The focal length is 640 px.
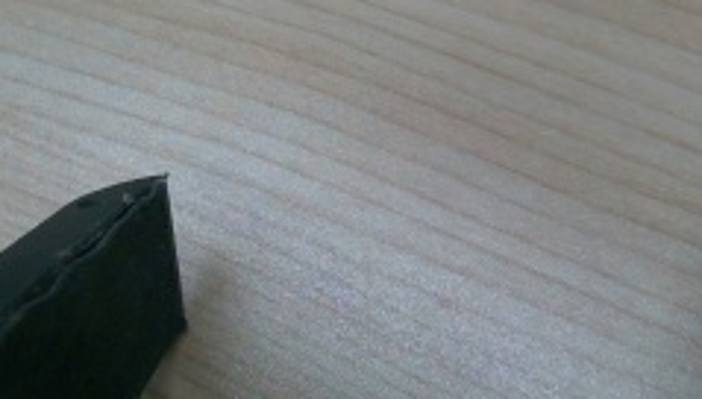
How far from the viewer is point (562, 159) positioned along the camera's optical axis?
114 mm

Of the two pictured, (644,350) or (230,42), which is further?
(230,42)

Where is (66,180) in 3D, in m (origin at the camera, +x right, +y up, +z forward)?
(-0.051, 0.004, 0.123)

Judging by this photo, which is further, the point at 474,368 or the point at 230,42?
the point at 230,42

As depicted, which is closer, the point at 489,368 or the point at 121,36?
the point at 489,368

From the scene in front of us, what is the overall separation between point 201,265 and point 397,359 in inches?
1.46

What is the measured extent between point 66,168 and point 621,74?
10.7cm

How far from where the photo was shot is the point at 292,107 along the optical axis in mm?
124

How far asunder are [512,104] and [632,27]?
0.104 ft

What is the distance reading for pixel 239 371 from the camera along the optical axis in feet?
0.35

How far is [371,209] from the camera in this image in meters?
0.11

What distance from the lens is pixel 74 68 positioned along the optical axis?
13.2cm

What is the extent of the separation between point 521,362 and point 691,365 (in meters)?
0.03

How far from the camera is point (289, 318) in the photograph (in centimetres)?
10.9

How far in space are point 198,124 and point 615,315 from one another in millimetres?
83

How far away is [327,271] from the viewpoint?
0.11 m

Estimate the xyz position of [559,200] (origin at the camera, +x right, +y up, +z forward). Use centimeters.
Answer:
(3.7, 0.0, 11.1)

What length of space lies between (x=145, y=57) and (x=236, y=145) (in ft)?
0.09

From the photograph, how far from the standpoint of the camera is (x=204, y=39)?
0.13 metres

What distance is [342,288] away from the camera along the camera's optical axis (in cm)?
11.0

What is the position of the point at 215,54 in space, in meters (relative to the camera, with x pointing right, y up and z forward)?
(-0.027, 0.029, 0.130)
